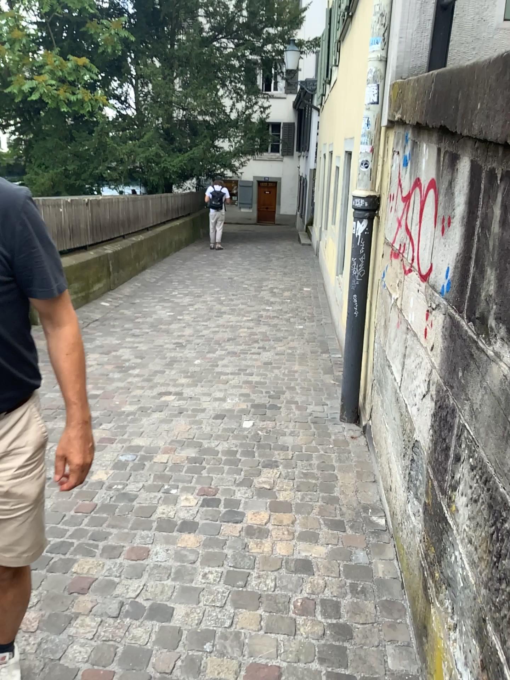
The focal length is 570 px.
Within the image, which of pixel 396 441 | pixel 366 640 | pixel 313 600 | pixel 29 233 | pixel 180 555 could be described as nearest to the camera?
pixel 29 233

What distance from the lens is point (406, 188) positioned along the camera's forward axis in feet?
7.15

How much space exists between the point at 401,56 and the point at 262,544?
225 centimetres

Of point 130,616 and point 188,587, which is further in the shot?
point 188,587

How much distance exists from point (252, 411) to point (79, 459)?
229cm

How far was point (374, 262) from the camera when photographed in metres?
3.00

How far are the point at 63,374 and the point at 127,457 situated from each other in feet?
5.82

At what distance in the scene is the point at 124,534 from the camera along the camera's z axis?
2.32 meters

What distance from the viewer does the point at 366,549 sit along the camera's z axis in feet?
7.38

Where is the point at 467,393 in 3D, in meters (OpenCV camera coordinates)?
(0.50, 0.14, 1.33)

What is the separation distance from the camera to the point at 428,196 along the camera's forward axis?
1.87m

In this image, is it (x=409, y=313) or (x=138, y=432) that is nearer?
(x=409, y=313)

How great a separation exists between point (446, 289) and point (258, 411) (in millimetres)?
2250

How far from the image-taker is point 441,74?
1555 millimetres

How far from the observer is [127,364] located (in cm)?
441

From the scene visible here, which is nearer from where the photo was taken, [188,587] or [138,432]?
[188,587]

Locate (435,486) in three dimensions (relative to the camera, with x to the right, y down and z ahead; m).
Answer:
(0.51, 0.43, 1.58)

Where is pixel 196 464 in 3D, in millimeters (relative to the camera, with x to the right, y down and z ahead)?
(-297, 684, 2922)

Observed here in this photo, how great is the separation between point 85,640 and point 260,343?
337 cm

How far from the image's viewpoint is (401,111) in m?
2.36

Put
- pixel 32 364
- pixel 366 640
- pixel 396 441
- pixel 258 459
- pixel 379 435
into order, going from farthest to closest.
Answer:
pixel 258 459 → pixel 379 435 → pixel 396 441 → pixel 366 640 → pixel 32 364

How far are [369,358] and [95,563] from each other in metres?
1.69

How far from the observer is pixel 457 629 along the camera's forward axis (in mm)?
1239
